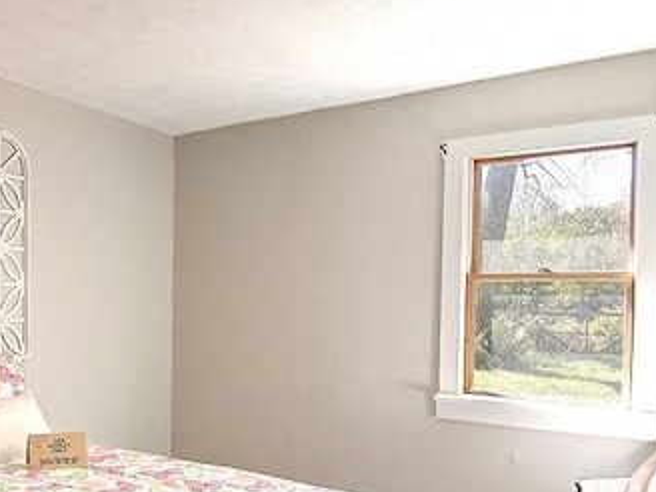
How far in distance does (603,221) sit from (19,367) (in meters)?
2.93

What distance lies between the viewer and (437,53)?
3.32 meters

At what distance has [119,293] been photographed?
4.14 metres

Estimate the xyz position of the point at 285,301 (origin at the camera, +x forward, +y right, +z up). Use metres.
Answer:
(4.21, -0.27, -0.34)

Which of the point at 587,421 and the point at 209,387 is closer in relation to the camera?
the point at 587,421

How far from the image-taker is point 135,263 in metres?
4.28

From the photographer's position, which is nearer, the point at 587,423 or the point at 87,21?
the point at 87,21

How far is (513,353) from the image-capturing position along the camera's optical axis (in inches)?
143

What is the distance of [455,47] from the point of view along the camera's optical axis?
3253 millimetres

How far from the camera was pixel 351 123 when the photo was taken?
4082mm

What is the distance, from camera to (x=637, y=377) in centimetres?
330

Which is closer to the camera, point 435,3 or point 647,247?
point 435,3

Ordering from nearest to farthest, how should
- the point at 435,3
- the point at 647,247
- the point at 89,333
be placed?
the point at 435,3
the point at 647,247
the point at 89,333

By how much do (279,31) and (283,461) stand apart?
8.20 ft

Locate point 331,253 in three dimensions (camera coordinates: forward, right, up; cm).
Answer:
(408, 0, -5)

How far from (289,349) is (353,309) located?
49cm

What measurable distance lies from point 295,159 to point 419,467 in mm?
1916

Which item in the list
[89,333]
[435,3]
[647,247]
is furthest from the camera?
[89,333]

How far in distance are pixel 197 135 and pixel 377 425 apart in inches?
86.8

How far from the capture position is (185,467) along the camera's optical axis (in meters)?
2.83

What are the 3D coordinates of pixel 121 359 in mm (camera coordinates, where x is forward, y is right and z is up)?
(4130, -1295, -705)

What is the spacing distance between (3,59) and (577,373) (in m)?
3.12

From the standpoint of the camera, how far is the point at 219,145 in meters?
4.50
